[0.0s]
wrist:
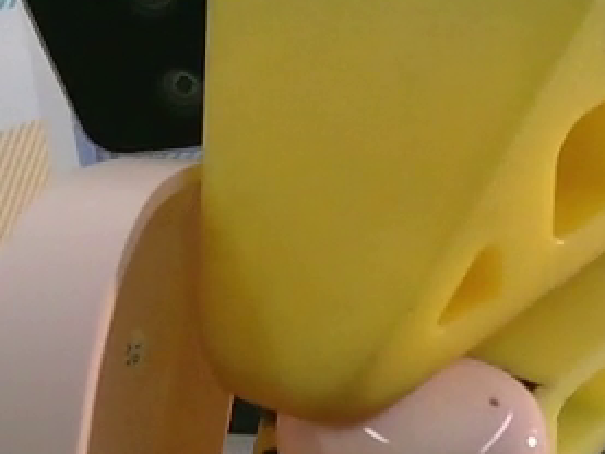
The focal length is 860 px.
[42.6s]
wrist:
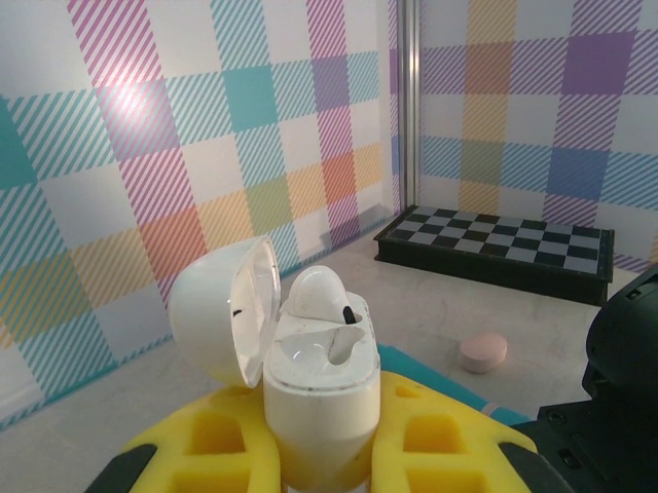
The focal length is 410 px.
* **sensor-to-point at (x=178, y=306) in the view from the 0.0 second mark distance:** 0.067m
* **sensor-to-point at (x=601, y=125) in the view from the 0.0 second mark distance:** 0.064m
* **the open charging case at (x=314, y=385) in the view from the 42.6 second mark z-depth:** 0.060m
